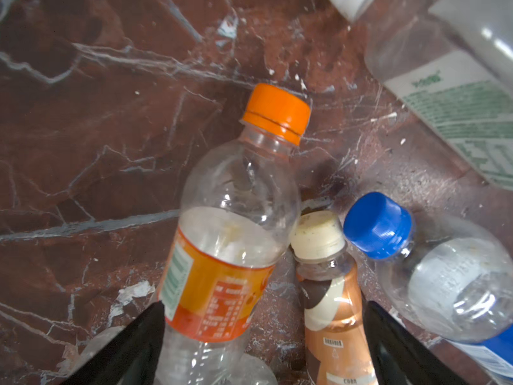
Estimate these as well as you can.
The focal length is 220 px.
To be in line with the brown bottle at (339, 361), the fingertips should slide 42mm right.
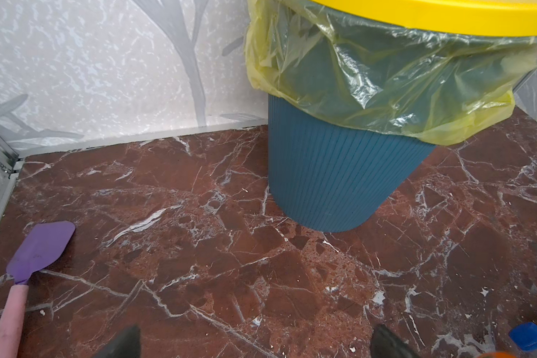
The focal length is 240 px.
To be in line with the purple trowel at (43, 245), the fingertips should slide 302mm left.
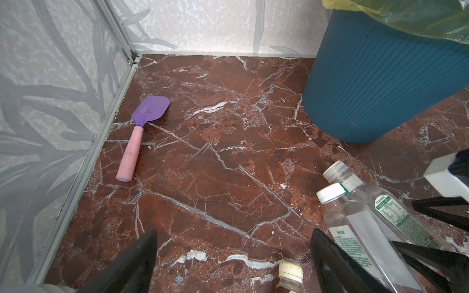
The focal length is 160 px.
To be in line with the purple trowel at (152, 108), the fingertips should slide 178mm left.
